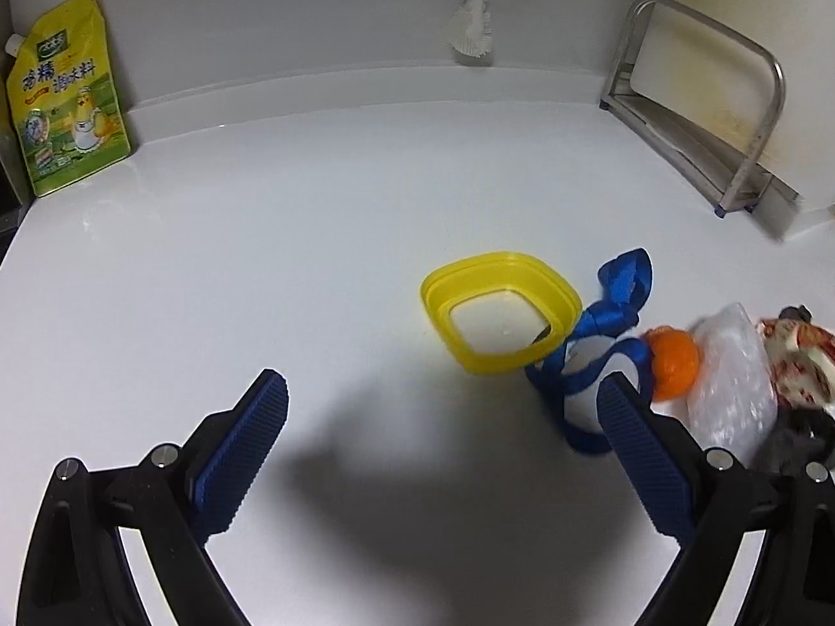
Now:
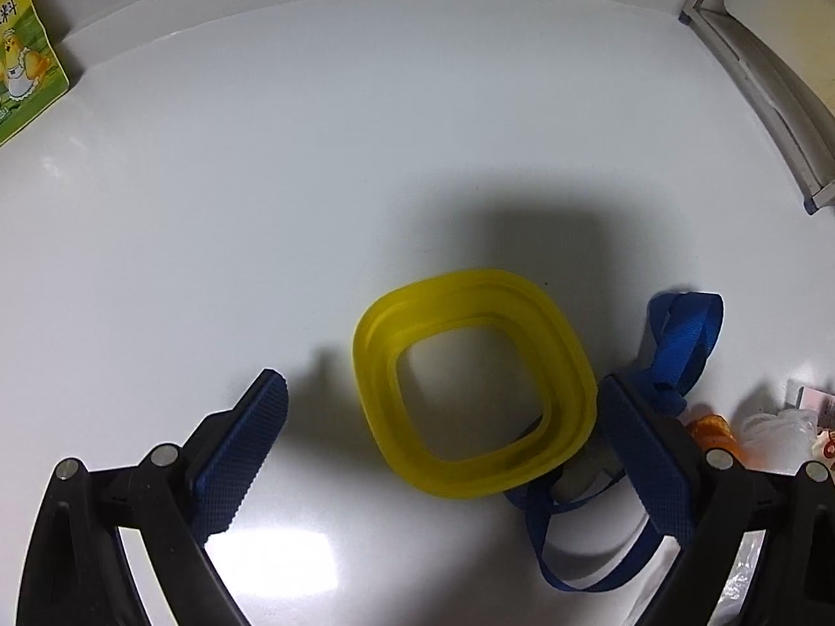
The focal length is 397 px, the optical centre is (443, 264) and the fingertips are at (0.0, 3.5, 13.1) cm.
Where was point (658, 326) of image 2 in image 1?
[609, 281]
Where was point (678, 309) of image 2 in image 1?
[616, 264]
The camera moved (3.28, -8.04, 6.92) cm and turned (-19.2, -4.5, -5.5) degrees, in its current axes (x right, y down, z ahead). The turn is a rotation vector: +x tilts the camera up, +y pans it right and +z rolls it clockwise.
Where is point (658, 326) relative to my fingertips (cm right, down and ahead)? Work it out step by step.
Same point in image 1: (609, 281)
Lens distortion: large, but it mostly cancels out here
With the camera's turn undone = (609, 281) rotated by (19.2, 4.5, 5.5) degrees = (658, 162)
Shift in y = 162 - 326 = -164 px
Pixels from centre = 162 - 264 = -102 px
Depth = (focal length × move down - pixels from centre × move ahead) / shift = (397 × (-8.04) - (-102) × 6.92) / (-164) = (-3191.88 - (-705.84)) / (-164) = -2486.04 / (-164) = 15.2 cm
Right of the camera ≈ 9.3 cm
Down from the camera ≈ 2.6 cm
Offset = (right, down, depth) - fingertips = (9.3, 2.6, 15.2) - (0.0, 3.5, 13.1) = (9.3, -0.9, 2.1) cm
Would closing now pinch that exact spot? no
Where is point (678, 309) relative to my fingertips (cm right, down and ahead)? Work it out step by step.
Same point in image 1: (616, 264)
Lens distortion: large, but it mostly cancels out here
With the camera's turn undone = (616, 264) rotated by (19.2, 4.5, 5.5) degrees = (671, 144)
Shift in y = 144 - 309 = -165 px
Pixels from centre = 144 - 264 = -120 px
Depth = (focal length × move down - pixels from centre × move ahead) / shift = (397 × (-8.04) - (-120) × 6.92) / (-165) = (-3191.88 - (-830.4)) / (-165) = -2361.48 / (-165) = 14.3 cm
Right of the camera ≈ 9.7 cm
Down from the camera ≈ 1.9 cm
Offset = (right, down, depth) - fingertips = (9.7, 1.9, 14.3) - (0.0, 3.5, 13.1) = (9.7, -1.6, 1.2) cm
Would closing now pinch that exact spot? no
